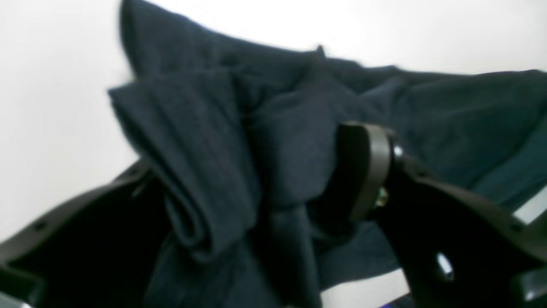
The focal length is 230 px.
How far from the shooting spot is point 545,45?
0.652 ft

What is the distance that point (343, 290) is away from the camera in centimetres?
13.4
